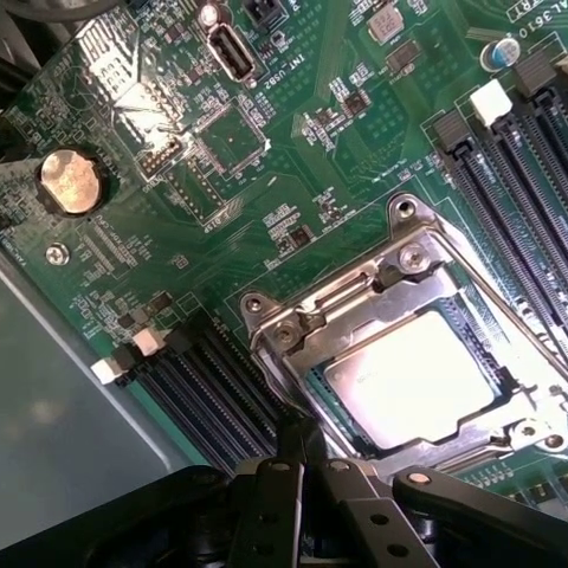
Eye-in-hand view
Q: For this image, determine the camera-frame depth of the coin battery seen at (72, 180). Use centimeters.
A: Looks like 14.6 cm.
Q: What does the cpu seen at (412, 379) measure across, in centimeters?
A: I'd estimate 4.3 cm.
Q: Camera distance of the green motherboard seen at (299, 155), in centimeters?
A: Looks like 13.6 cm.
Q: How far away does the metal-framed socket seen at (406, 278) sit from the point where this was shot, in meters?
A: Approximately 0.138 m.
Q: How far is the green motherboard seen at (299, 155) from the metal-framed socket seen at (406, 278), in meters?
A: About 0.048 m apart.
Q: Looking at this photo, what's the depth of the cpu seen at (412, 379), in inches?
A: Close to 5.8 in.
